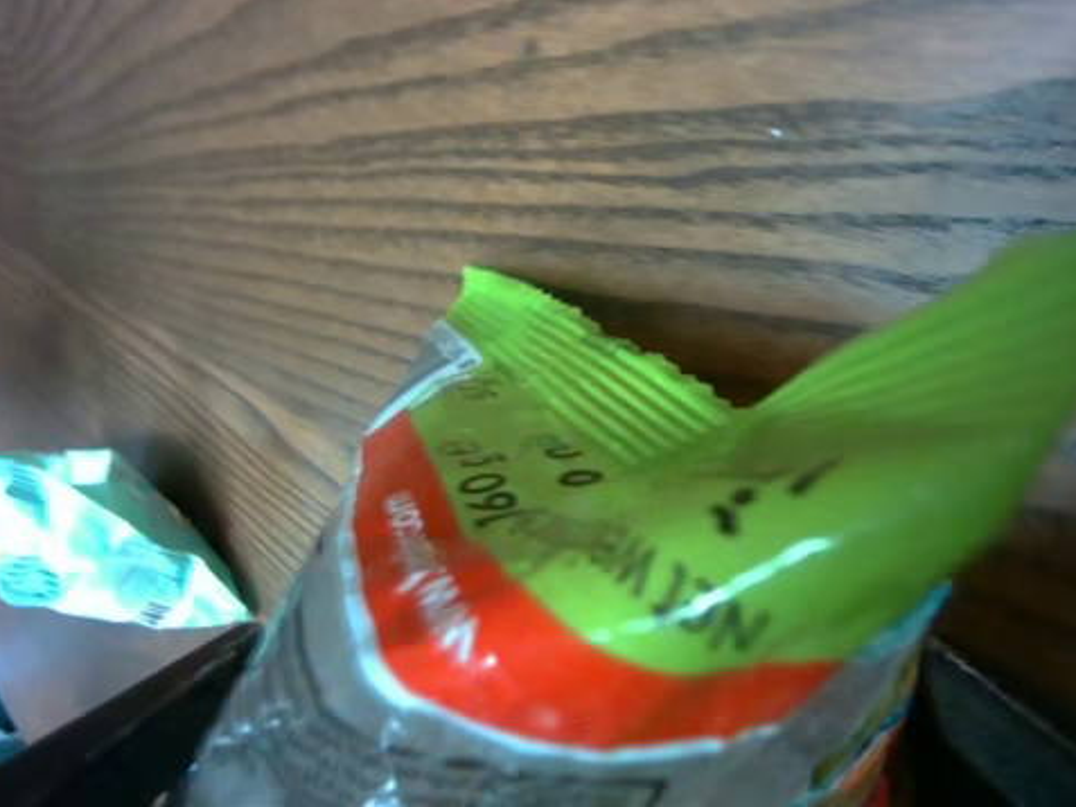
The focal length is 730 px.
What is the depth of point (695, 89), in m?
0.12
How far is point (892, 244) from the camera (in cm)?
10.1
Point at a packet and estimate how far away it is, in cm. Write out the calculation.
Position in the image: (91, 548)
Edge pixels: (84, 449), (84, 616)
Span in pixels = 616 − 449 = 167 px
True span ≈ 5.6 cm
Distance from the camera = focal length × true span / span in pixels = 730 × 5.6 / 167 = 24.5 cm
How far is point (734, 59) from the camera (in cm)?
11.1
